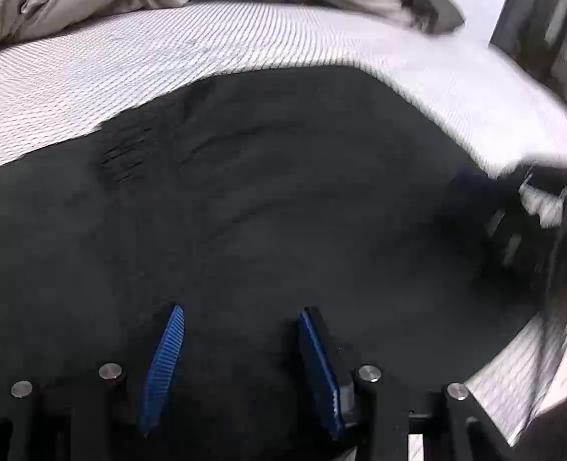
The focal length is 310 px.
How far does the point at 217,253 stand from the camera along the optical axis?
16.0cm

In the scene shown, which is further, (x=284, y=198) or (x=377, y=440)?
(x=284, y=198)

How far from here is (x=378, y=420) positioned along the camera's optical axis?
0.063 m

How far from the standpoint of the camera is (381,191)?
0.685 feet

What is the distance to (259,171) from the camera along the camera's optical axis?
19.8 centimetres

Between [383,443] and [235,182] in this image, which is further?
[235,182]

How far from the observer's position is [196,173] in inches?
7.43

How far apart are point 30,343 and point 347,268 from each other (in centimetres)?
17.5

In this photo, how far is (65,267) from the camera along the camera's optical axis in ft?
0.450

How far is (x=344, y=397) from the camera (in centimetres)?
7.3

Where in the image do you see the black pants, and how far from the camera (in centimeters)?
[249, 220], 17.5 centimeters

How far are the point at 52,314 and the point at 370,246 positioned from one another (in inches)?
7.16

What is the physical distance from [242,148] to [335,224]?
0.082 meters

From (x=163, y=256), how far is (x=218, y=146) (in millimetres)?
90

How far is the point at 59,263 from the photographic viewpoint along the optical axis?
0.137 m

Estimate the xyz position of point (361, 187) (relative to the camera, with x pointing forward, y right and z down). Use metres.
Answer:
(0.208, 0.054, -0.030)

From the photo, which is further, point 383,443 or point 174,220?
point 174,220

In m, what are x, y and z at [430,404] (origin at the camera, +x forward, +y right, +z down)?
(0.073, 0.044, 0.049)
